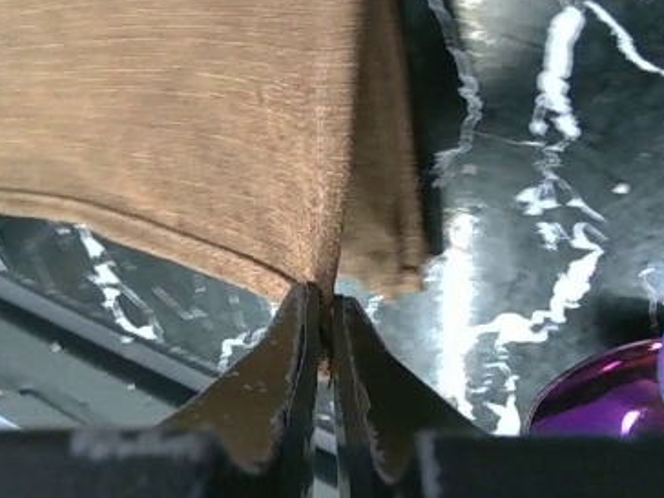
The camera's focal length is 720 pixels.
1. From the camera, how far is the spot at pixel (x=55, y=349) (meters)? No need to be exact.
Maybe 0.35 metres.
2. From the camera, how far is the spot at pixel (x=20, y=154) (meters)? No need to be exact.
Maybe 0.24 metres.
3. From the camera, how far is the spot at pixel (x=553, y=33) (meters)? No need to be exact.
Maybe 0.13 metres.
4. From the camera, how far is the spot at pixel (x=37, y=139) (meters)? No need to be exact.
Maybe 0.23 metres.
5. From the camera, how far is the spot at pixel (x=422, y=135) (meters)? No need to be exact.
Maybe 0.16 metres.
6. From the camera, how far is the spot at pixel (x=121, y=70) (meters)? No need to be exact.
Maybe 0.19 metres.
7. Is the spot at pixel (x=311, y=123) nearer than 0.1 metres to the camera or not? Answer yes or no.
no
